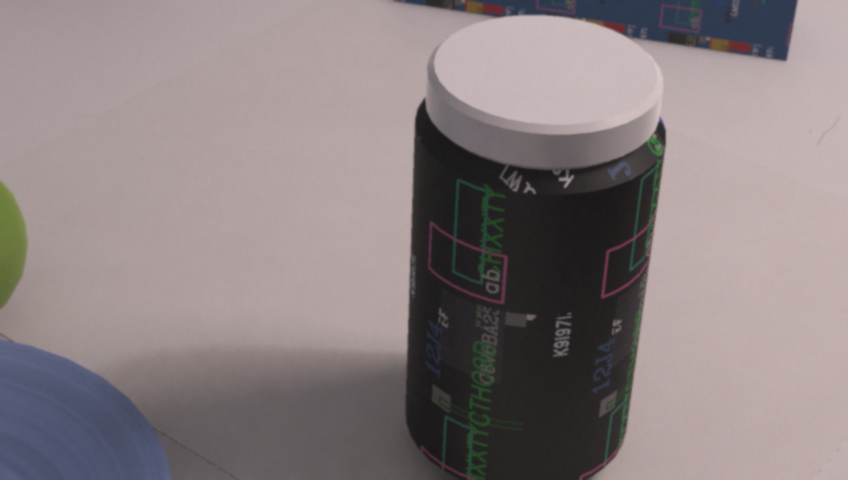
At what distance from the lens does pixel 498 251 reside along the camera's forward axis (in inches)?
18.66

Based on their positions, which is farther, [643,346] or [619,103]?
[643,346]

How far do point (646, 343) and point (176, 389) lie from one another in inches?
6.80

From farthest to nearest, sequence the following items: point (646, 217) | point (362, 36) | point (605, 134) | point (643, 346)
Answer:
point (362, 36)
point (643, 346)
point (646, 217)
point (605, 134)

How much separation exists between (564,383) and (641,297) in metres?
0.037

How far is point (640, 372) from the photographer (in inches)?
23.14

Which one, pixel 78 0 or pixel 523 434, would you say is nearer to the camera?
pixel 523 434

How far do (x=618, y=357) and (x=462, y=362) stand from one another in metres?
0.050

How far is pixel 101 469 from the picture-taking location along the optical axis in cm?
52.0

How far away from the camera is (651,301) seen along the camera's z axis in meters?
0.623

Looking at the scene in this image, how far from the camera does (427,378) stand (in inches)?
20.50

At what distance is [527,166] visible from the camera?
45.9 centimetres

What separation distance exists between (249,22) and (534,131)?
0.375 metres

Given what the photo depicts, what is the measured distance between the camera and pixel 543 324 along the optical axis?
48.7 cm

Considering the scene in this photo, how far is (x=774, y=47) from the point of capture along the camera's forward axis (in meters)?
0.781

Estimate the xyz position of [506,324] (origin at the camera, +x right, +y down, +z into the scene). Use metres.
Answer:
(0.025, 0.025, 0.488)

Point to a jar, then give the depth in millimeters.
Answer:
(530,246), 470 millimeters

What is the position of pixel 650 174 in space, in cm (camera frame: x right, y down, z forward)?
(6.6, -1.9, 47.6)
